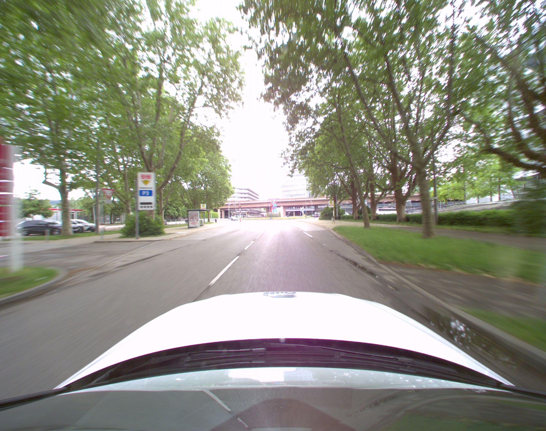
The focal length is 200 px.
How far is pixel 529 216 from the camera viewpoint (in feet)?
36.1

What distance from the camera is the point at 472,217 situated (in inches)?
632

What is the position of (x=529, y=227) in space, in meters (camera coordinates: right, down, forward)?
(13.97, 0.71, 11.31)

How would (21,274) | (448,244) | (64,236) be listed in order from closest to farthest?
(21,274) < (448,244) < (64,236)

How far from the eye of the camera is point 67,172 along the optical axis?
16.8 metres

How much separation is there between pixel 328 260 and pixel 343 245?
3606 millimetres

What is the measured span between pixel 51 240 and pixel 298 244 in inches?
737

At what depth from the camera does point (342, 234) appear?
13.5 meters

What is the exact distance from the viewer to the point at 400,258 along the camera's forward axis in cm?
621

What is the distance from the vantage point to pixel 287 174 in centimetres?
2143

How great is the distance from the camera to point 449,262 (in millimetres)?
5700

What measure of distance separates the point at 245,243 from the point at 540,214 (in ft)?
50.3

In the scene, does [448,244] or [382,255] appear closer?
[382,255]

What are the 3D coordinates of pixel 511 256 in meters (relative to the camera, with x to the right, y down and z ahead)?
(6.80, 1.19, 5.91)

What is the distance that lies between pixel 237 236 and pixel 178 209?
63315 millimetres

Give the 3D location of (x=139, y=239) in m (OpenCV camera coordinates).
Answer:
(-9.86, 1.76, 14.70)

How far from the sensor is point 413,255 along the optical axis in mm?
6202

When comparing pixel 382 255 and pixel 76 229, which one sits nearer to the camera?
pixel 382 255

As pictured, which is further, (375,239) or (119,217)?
(119,217)

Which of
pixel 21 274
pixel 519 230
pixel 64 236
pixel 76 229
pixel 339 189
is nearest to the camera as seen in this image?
pixel 21 274

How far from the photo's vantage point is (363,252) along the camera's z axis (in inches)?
309

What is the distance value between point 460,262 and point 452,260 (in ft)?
0.94

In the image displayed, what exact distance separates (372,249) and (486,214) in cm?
1551
